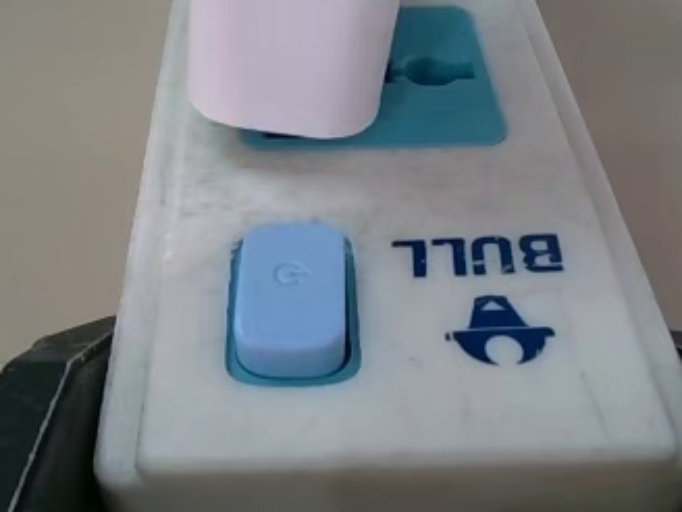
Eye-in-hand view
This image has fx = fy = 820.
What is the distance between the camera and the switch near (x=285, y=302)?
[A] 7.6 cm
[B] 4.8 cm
A
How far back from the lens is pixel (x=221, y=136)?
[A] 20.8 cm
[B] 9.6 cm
B
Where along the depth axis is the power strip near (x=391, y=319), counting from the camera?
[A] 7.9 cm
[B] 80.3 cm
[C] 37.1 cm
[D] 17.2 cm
A
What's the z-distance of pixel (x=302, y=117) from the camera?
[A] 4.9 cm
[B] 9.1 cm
B
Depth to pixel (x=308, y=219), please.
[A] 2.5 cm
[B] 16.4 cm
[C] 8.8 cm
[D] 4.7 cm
C
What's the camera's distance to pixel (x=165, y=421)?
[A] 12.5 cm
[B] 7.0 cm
B
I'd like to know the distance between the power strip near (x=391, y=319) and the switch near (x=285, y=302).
1.1 cm.
